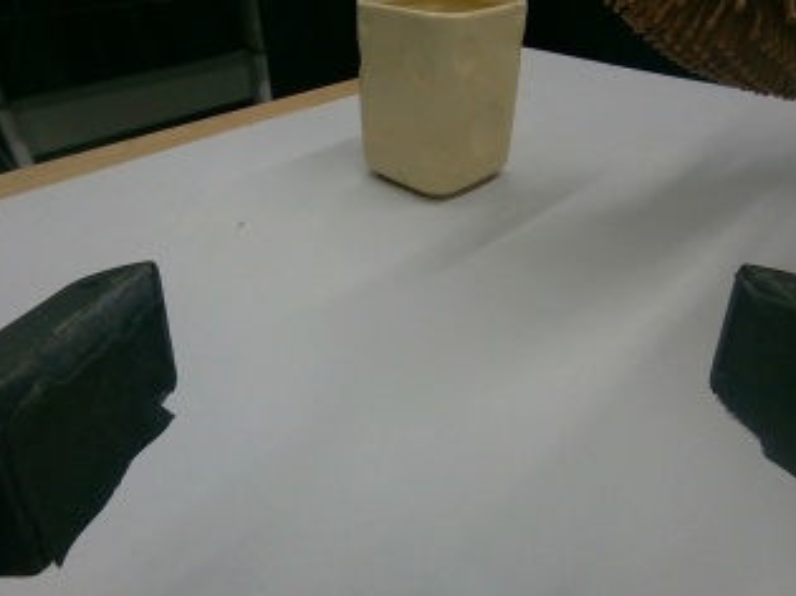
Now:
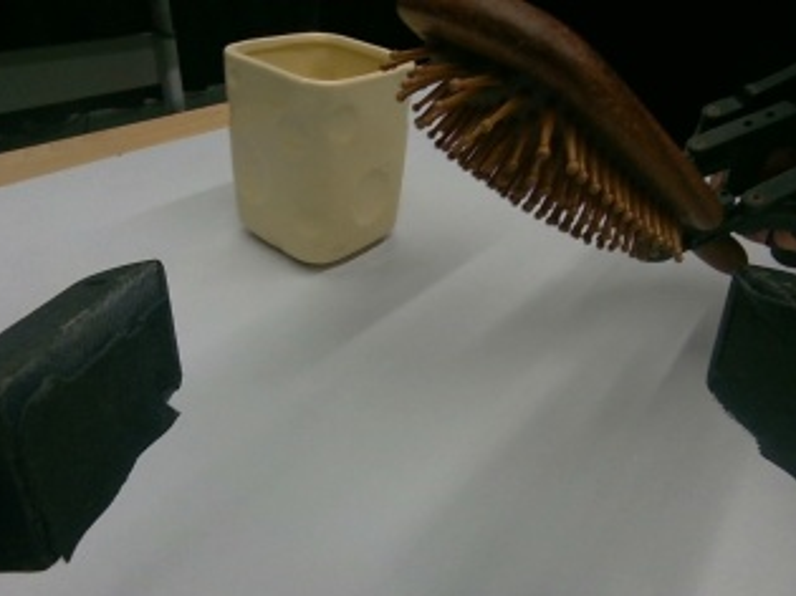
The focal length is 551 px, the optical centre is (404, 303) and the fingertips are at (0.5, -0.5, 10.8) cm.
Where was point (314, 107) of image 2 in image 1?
[442, 40]
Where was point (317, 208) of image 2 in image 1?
[439, 139]
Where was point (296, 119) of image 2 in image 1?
[424, 54]
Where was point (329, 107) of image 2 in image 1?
[456, 39]
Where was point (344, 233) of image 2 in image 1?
[464, 163]
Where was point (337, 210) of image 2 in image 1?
[457, 141]
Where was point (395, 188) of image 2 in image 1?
[508, 122]
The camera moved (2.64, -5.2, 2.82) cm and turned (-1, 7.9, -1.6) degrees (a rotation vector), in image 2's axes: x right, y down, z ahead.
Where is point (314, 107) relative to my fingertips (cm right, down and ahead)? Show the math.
Same point in image 1: (442, 40)
Lens distortion: small
Corrected for the turn = (442, 40) rotated by (1, -7.9, 1.6) degrees = (373, 28)
Disparity in y = 28 - 107 = -79 px
Pixels from centre = 28 - 303 = -275 px
Depth = (focal length * move down - pixels from centre * move ahead) / disparity = (551 * (-5.2) - (-275) * 2.82) / (-79) = (-2865.2 - (-775.5)) / (-79) = -2089.7 / (-79) = 26.5 cm
Right of the camera = (x - centre x) * depth / focal length = (314 - 404) * 26.5 / 551 = -4.3 cm
Down from the camera = (y - centre y) * depth / focal length = (107 - 303) * 26.5 / 551 = -9.4 cm
Offset = (right, down, depth) - fingertips = (-4.3, -9.4, 26.5) - (0.5, -0.5, 10.8) = (-4.8, -8.9, 15.7) cm
Between the fingers? no
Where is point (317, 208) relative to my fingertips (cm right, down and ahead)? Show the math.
Same point in image 1: (439, 139)
Lens distortion: small
Corrected for the turn = (439, 139) rotated by (1, -7.9, 1.6) degrees = (368, 128)
Disparity in y = 128 - 208 = -80 px
Pixels from centre = 128 - 303 = -175 px
Depth = (focal length * move down - pixels from centre * move ahead) / disparity = (551 * (-5.2) - (-175) * 2.82) / (-80) = (-2865.2 - (-493.5)) / (-80) = -2371.7 / (-80) = 29.6 cm
Right of the camera = (x - centre x) * depth / focal length = (317 - 404) * 29.6 / 551 = -4.7 cm
Down from the camera = (y - centre y) * depth / focal length = (208 - 303) * 29.6 / 551 = -5.1 cm
Offset = (right, down, depth) - fingertips = (-4.7, -5.1, 29.6) - (0.5, -0.5, 10.8) = (-5.2, -4.6, 18.8) cm
Between the fingers? no
